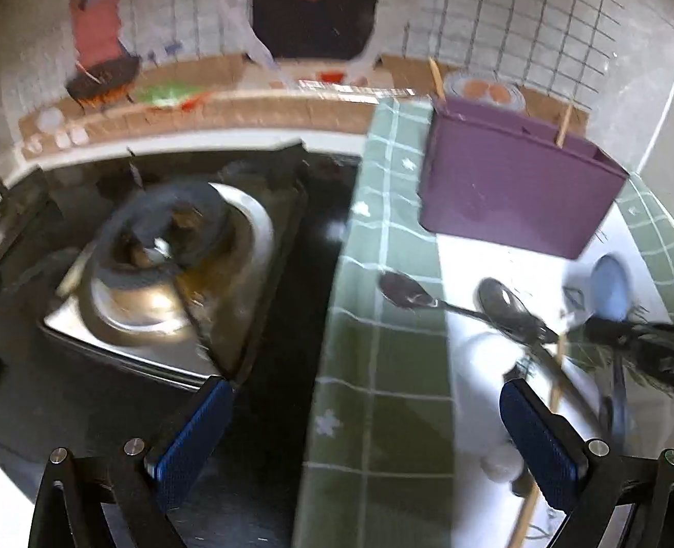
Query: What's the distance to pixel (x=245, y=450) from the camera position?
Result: 14 cm
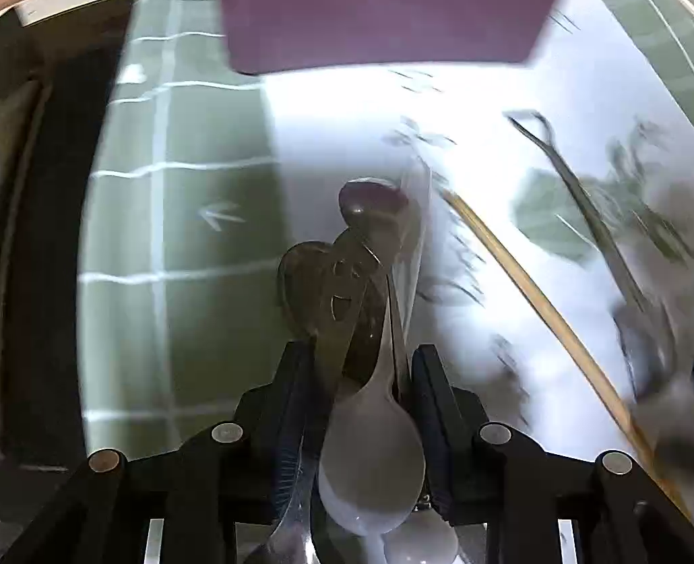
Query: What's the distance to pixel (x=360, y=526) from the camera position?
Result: 9 cm
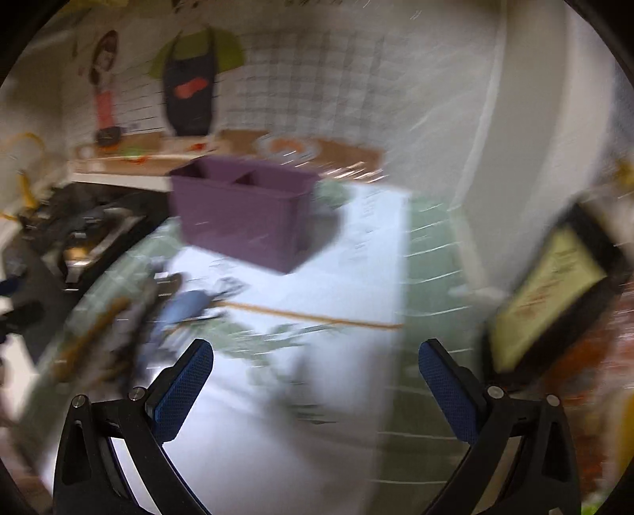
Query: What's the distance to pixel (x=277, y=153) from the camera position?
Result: 40 cm
